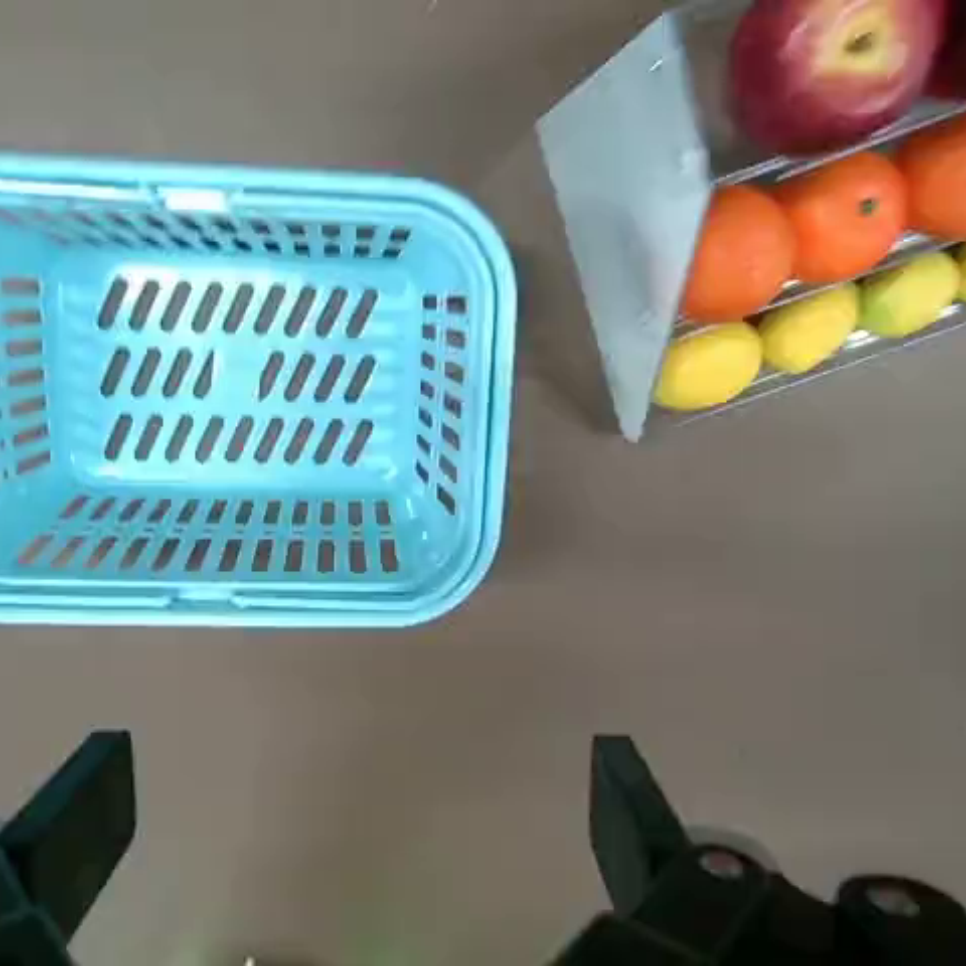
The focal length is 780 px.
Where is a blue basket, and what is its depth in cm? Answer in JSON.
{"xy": [170, 393], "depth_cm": 56.5}
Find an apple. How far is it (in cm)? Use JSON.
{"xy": [828, 71], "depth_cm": 30.9}
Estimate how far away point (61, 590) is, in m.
0.422
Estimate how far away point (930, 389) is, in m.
0.614
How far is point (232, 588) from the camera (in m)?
0.433
